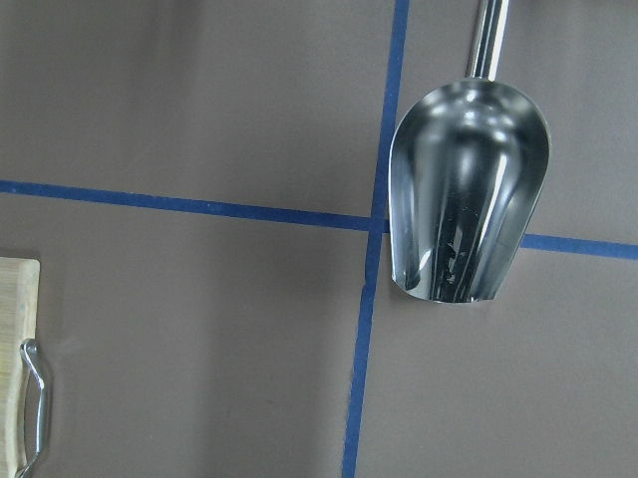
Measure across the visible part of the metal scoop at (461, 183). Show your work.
Real size ≈ 19.5 cm
Endpoints: (429, 299), (504, 30)
Apparent size = √((504 - 429)² + (299 - 30)²) = 279 px
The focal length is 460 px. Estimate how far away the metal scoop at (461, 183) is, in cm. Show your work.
Depth = focal length · real size / apparent size = 460 · 19.5 / 279 = 32.2 cm
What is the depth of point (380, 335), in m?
0.334
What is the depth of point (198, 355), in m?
0.350
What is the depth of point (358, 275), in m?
0.336
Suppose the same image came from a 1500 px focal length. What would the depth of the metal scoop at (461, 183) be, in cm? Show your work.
Depth = focal length · real size / apparent size = 1500 · 19.5 / 279 = 104.8 cm
